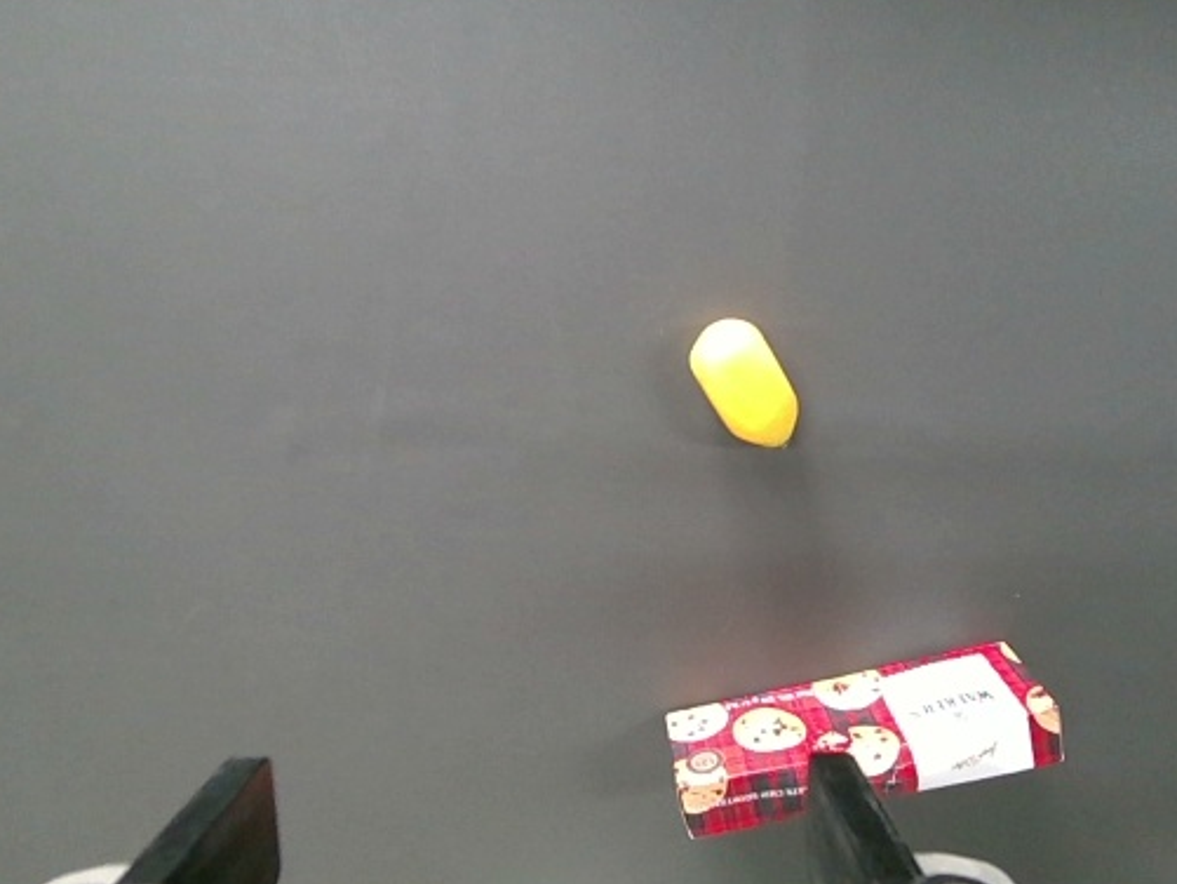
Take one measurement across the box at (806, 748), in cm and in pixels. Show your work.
True span ≈ 25.3 cm
Edges: (674, 777), (1051, 696)
Apparent span = √((1051 - 674)² + (777 - 696)²) = 386 px
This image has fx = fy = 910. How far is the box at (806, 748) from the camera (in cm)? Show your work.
Distance = focal length · true span / apparent span = 910 · 25.3 / 386 = 59.6 cm
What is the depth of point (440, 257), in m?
0.561
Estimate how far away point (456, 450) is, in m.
0.590
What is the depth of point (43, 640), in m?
0.619
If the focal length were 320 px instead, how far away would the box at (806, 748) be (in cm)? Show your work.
Distance = focal length · true span / apparent span = 320 · 25.3 / 386 = 21.0 cm
